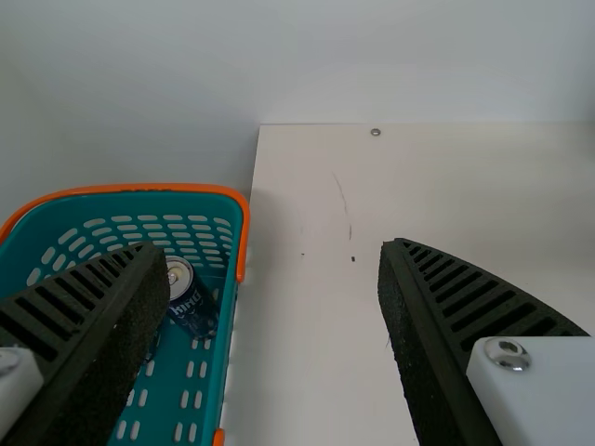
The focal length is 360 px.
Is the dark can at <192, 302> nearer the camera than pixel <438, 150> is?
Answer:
Yes
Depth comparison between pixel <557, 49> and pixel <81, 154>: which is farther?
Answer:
Pixel <81, 154>
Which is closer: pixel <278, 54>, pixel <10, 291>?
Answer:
Pixel <10, 291>
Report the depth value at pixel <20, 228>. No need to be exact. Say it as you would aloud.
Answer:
Thirty-nine centimetres
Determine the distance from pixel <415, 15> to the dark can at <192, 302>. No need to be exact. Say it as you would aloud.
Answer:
Forty-one centimetres
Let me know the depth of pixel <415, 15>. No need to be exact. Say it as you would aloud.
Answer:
Forty-one centimetres
